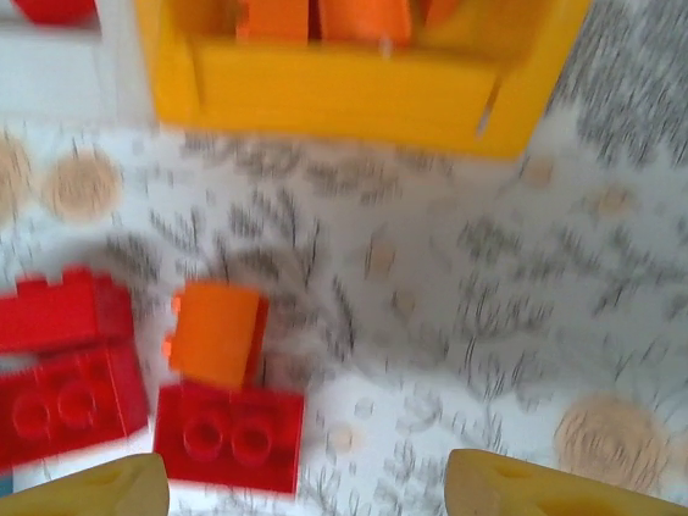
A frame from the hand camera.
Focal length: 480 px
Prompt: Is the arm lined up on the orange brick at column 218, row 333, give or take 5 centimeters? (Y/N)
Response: Y

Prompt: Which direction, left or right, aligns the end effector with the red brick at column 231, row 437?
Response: For the red brick at column 231, row 437, it's left.

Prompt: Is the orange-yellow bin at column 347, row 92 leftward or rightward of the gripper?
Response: That's right.

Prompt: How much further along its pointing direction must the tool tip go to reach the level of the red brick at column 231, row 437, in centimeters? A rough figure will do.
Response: Roughly 5 centimeters ahead of the tips.

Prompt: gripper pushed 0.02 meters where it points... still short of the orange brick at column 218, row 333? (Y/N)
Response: Y

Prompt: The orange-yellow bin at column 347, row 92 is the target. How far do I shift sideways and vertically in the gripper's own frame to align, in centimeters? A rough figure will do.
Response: It's 1 centimeter to the right and 7 centimeters up in the gripper's frame.

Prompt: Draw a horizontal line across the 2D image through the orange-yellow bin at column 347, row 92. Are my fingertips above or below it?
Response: In the 2D image, the fingertips are below the orange-yellow bin at column 347, row 92.

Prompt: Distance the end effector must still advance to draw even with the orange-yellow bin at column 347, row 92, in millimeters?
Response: The orange-yellow bin at column 347, row 92: 88 millimeters.

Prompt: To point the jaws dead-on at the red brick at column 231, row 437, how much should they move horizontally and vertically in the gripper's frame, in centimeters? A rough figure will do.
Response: The alignment correction needed for the red brick at column 231, row 437 in the gripper's own frame is 2 centimeters left and 4 centimeters down.

